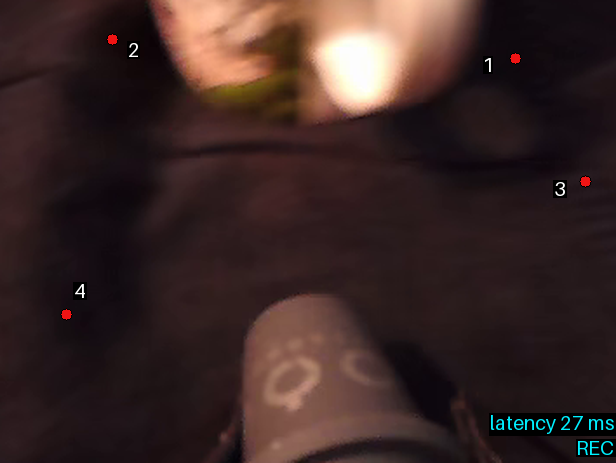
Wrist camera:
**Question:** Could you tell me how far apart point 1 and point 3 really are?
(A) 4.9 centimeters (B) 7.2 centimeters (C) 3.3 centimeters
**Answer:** (A) 4.9 centimeters

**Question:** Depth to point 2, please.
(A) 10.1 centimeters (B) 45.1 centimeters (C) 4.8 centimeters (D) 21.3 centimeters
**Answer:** (D) 21.3 centimeters

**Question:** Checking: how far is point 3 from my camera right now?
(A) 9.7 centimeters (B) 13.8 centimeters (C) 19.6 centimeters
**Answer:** (C) 19.6 centimeters

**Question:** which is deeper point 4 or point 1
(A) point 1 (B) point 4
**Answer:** (A) point 1

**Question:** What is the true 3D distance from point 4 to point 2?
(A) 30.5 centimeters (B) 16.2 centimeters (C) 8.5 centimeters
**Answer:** (C) 8.5 centimeters

